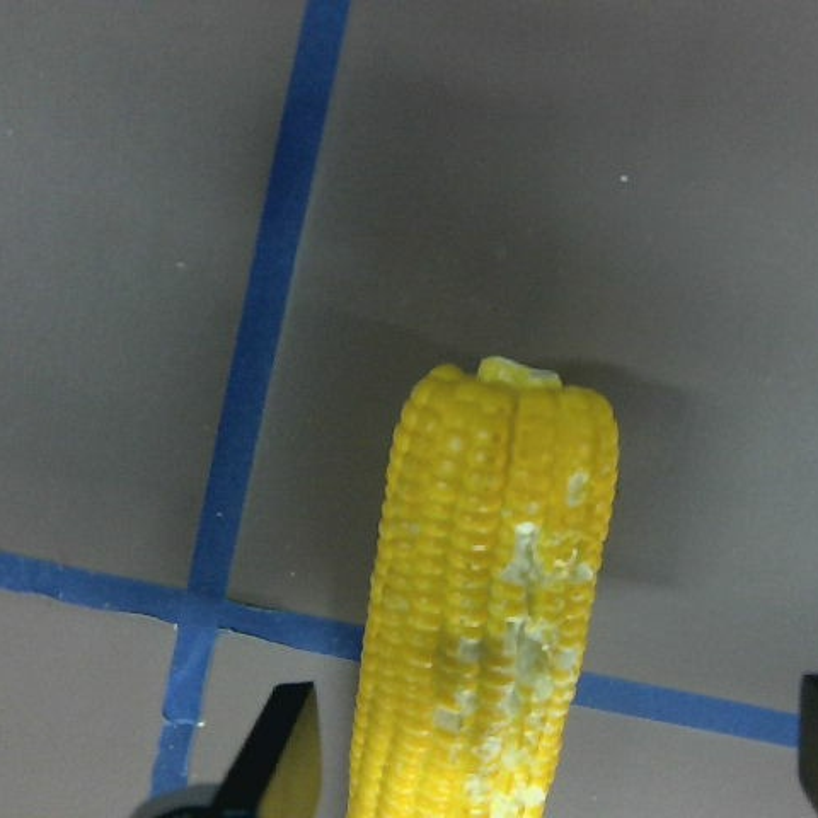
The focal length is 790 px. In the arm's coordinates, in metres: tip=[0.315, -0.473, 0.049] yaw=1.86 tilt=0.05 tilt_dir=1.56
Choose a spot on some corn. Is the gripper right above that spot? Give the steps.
Corn: at (500, 489)
Spot straight below the gripper: (548, 676)
Offset right in the picture ≈ -0.010 m
Offset up in the picture ≈ 0.041 m
Picture right, in the arm's axes = (cos(yaw), sin(yaw)) = (cos(1.86), sin(1.86)) = (-0.285, 0.958)
Picture up, in the arm's axes = (-sin(yaw), cos(yaw)) = (-0.958, -0.285)
Move = offset right × picture right + offset up × picture up = -0.010 × (-0.285, 0.958) + 0.041 × (-0.958, -0.285) = (-0.036, -0.021) m
Target = tip + move = (0.315, -0.473) + (-0.036, -0.021) = (0.279, -0.494) m
Length of the move = √((-0.036)² + (-0.021)²) = 0.042 m
Lined up (within 0.02 m)? 0.042 ≥ 0.02, so no
